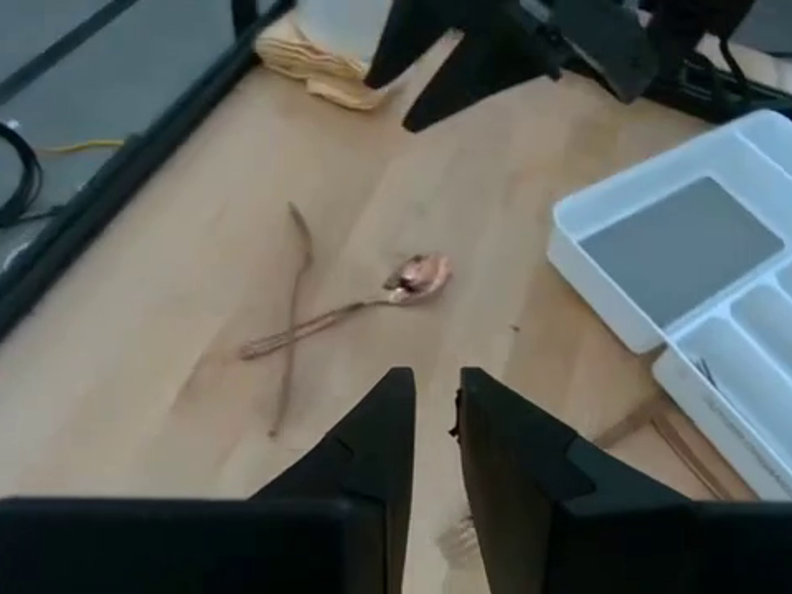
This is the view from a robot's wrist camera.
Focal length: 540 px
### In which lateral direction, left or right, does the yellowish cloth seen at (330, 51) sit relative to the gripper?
left

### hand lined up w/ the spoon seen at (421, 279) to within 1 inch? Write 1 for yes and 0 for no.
0

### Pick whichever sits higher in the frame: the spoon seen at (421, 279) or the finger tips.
the spoon seen at (421, 279)

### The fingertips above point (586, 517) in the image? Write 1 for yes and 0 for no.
1

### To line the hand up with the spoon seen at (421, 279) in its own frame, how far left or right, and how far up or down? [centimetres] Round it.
1 centimetre right; 6 centimetres down

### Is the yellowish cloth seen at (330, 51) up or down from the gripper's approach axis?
up

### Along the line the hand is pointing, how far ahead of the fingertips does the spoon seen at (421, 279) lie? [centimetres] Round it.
27 centimetres

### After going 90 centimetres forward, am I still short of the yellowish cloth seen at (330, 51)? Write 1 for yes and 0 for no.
0

